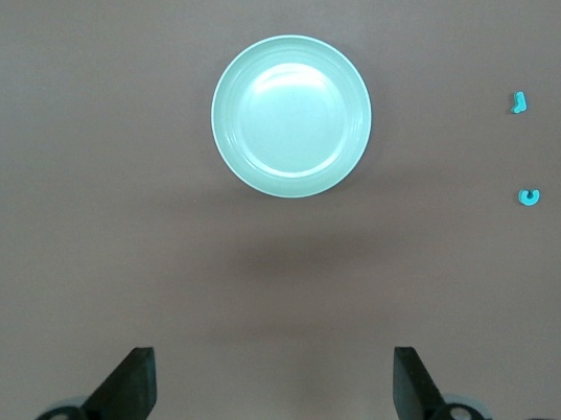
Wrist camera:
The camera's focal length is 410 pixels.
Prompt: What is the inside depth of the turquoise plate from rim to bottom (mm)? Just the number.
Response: 18

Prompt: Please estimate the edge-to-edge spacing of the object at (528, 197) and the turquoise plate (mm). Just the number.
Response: 224

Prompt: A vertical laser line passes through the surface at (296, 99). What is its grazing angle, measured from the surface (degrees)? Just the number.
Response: 90

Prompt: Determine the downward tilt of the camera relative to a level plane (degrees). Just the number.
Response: 75

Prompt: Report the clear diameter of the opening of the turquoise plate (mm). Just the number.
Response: 185

